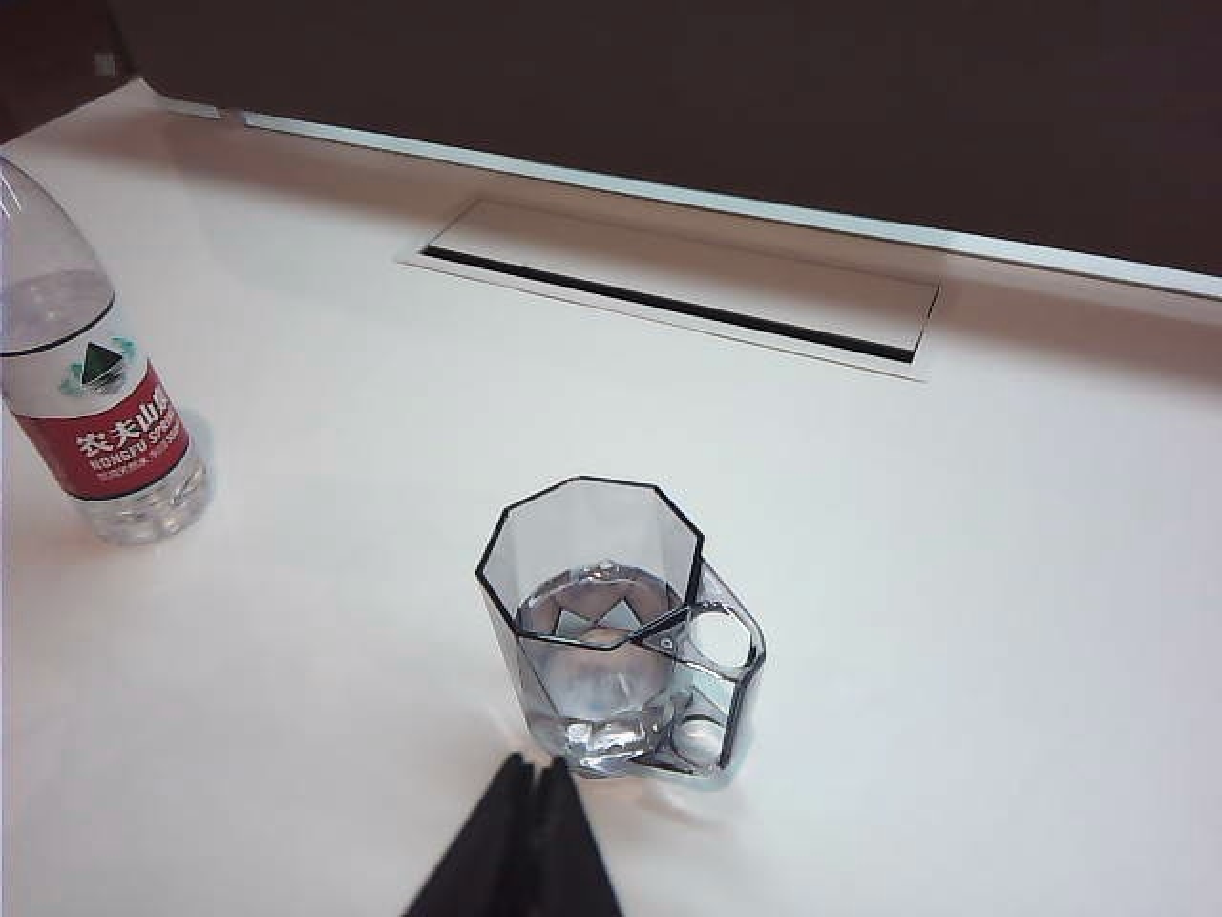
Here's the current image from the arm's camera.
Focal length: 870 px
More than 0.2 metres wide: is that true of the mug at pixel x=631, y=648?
Nope.

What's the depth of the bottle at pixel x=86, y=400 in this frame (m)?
0.398 metres.

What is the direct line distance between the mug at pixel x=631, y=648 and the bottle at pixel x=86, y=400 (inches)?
11.2 inches.

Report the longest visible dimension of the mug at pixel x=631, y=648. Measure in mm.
124 millimetres.

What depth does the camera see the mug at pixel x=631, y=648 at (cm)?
28.7 centimetres.

